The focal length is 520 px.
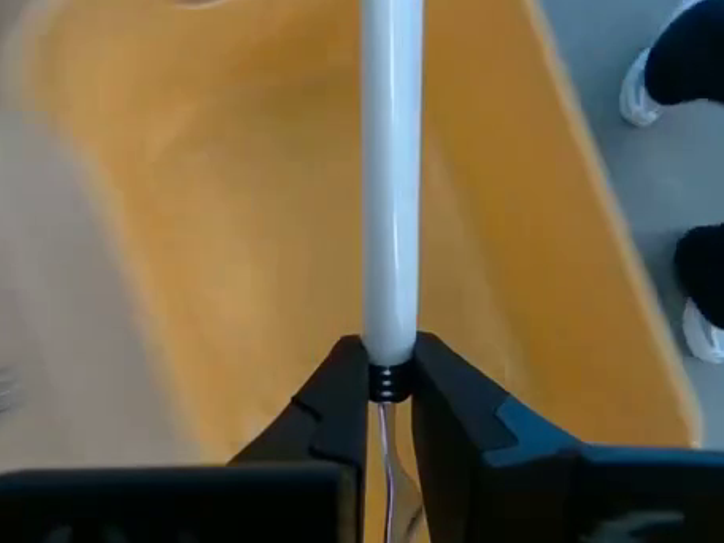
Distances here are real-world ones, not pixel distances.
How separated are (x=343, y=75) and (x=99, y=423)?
16.7 centimetres

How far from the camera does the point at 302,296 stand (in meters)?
0.20

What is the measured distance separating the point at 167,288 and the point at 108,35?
0.09 meters

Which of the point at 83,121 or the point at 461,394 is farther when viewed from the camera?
the point at 83,121

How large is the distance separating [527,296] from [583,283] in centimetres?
3.3

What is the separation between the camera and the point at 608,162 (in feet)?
0.75

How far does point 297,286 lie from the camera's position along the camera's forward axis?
203 millimetres

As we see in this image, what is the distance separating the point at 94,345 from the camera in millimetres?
193

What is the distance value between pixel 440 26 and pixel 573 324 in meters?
0.12

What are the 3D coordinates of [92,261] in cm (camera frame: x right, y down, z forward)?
(-10.5, -0.4, 19.4)

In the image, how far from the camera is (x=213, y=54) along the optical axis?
0.588 feet

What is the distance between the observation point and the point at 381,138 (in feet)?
0.27

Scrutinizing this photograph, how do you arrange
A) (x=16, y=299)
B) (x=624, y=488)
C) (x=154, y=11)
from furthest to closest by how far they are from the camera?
(x=16, y=299)
(x=154, y=11)
(x=624, y=488)

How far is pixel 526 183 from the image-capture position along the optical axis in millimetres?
182

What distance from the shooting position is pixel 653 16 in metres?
0.23

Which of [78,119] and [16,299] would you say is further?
[16,299]

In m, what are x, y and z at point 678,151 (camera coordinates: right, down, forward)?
(0.141, -0.053, 0.234)

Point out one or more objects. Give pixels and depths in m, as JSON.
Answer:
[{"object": "white-handled fork", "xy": [388, 159], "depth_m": 0.084}, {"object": "orange-yellow bin", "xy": [296, 223], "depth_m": 0.203}]
